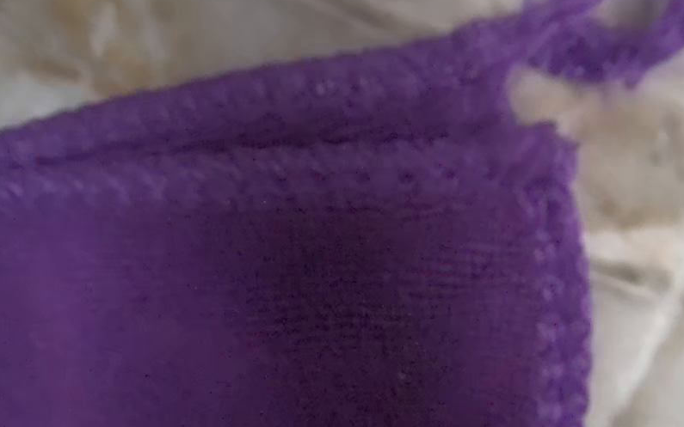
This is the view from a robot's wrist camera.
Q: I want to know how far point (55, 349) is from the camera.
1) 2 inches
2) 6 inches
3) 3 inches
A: 3) 3 inches
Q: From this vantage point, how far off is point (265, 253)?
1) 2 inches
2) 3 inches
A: 2) 3 inches
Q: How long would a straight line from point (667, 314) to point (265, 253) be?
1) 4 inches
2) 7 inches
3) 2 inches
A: 3) 2 inches
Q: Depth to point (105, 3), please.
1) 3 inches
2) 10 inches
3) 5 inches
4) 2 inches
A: 1) 3 inches
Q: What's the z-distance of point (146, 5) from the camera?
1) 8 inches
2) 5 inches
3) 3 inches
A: 3) 3 inches
